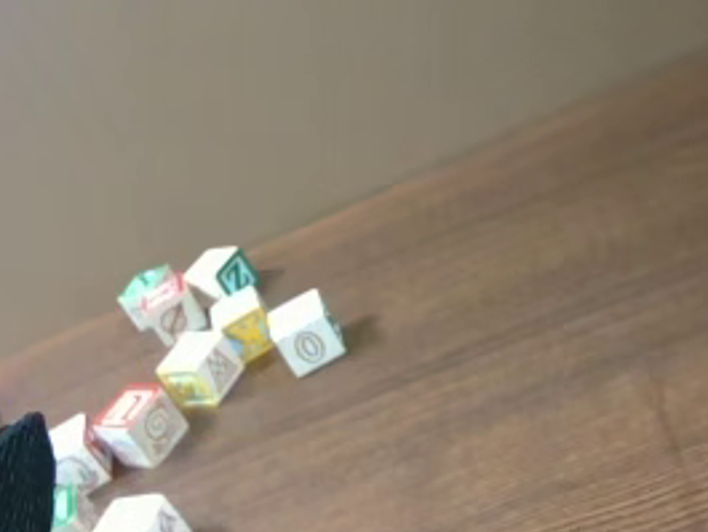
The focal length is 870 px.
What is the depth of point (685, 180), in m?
0.48
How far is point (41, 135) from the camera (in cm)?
60.6
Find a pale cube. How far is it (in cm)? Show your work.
Location: (201, 367)
Edges: (173, 397), (228, 342)
Size in pixels = sqrt((228 - 173)^2 + (397 - 342)^2) = 78 px
Physical size: about 4.2 cm
Distance = focal length * physical size / size in pixels = 870 * 4.2 / 78 = 46.8 cm
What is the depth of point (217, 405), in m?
0.48
